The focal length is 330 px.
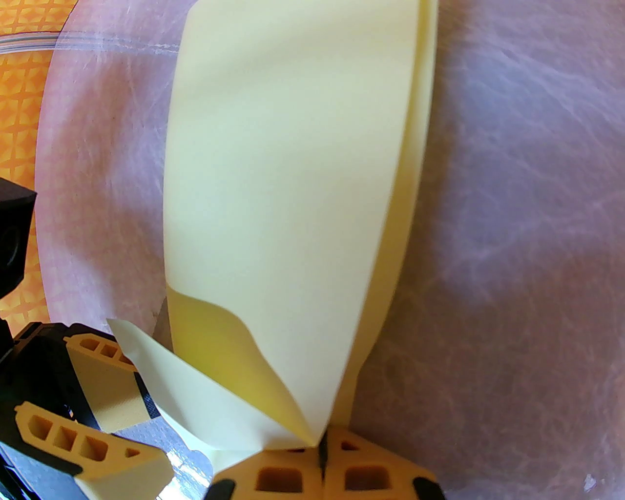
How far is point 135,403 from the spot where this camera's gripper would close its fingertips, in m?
0.10

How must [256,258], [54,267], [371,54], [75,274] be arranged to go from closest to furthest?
[371,54] < [256,258] < [75,274] < [54,267]

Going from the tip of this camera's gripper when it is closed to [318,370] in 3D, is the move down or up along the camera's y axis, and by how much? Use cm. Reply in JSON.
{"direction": "up", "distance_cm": 2.3}

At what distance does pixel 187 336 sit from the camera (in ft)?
0.36

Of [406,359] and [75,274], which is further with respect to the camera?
[75,274]

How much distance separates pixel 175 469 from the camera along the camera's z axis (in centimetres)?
17.4

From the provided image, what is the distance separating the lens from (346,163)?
6.3 centimetres

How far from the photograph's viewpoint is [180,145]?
95 millimetres

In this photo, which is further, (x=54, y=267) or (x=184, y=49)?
(x=54, y=267)

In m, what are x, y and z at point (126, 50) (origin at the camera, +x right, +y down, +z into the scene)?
(-0.108, -0.123, 0.126)

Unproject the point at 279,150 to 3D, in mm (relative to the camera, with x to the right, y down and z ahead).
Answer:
(-8, -27, 71)

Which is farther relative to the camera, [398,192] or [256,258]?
[256,258]

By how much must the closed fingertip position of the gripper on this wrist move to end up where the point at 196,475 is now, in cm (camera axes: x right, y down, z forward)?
(-7.5, 7.7, 6.6)

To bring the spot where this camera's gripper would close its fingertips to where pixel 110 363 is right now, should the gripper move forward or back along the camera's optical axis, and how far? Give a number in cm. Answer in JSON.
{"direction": "forward", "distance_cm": 3.3}

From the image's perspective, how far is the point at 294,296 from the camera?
77 millimetres

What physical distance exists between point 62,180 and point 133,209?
192mm

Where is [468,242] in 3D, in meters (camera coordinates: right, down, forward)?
(0.029, -0.005, 0.058)

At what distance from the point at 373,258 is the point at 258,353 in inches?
1.72

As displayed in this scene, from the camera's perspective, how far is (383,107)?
0.06 metres

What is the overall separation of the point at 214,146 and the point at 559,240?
8.7 centimetres

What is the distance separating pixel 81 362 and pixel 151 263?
0.205 ft

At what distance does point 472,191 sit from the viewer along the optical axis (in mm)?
55

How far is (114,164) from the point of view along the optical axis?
0.14 m

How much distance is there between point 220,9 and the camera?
7.5 cm

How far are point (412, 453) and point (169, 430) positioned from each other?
148mm

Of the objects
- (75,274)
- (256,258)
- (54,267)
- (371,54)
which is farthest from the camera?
(54,267)
